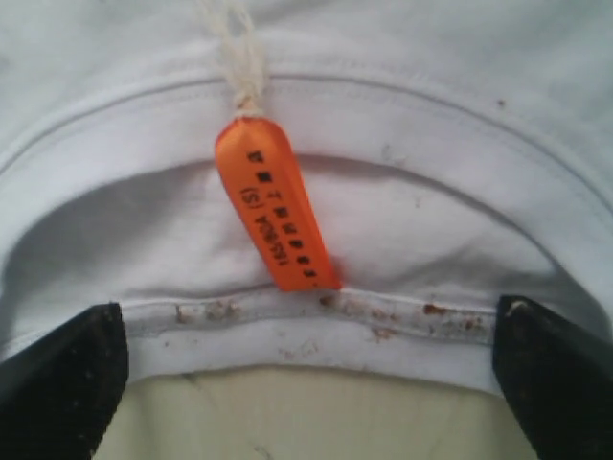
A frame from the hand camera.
Along its own axes, the gripper should go toward the ribbed collar at pixel (316,335) by 0.002 m right and 0.007 m down.
Along its own axes, the gripper should go toward the orange neck tag at pixel (276,205) by 0.008 m left and 0.037 m up.
Counting only the direction the gripper points, the ribbed collar at pixel (316,335) is ahead of the jaw tips by 0.009 m.
